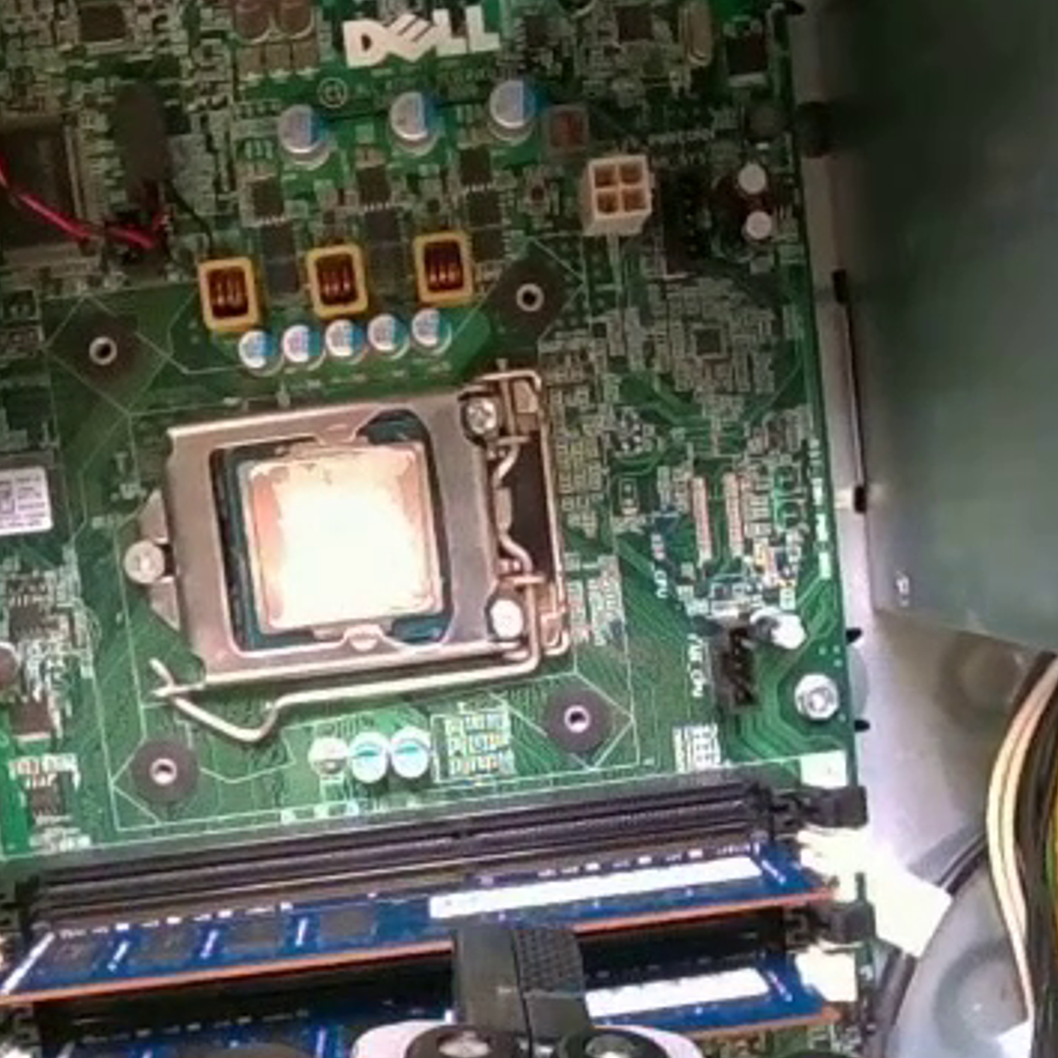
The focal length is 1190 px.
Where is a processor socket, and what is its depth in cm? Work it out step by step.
Pixel: (366, 548)
Edge pixels: (146, 594), (556, 527)
Size in the image = √((556 − 146)² + (594 − 527)²) = 415 px
Real size ≈ 7.3 cm
Distance = focal length × real size ÷ size in the image = 1190 × 7.3 ÷ 415 = 20.9 cm
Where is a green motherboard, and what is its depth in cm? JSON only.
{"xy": [351, 467], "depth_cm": 20.3}
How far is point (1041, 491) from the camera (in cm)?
15.8
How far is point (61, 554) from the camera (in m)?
0.209
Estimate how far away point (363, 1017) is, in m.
0.197
